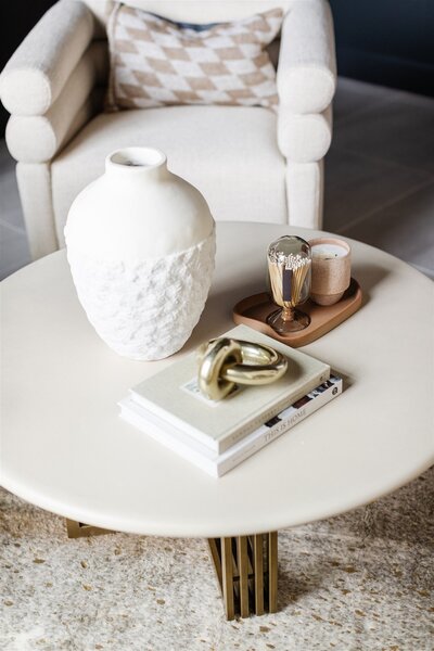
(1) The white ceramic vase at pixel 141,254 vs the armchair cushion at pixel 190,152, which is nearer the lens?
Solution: white ceramic vase
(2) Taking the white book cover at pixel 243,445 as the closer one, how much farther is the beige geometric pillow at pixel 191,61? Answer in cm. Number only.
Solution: 129
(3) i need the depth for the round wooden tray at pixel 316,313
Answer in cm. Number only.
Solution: 227
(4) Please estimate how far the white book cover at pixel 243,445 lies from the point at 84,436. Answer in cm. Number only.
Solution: 26
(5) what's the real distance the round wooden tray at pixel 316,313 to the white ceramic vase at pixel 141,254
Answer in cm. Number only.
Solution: 39
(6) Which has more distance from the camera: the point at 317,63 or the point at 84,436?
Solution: point at 317,63
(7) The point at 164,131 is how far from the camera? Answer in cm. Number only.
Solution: 314
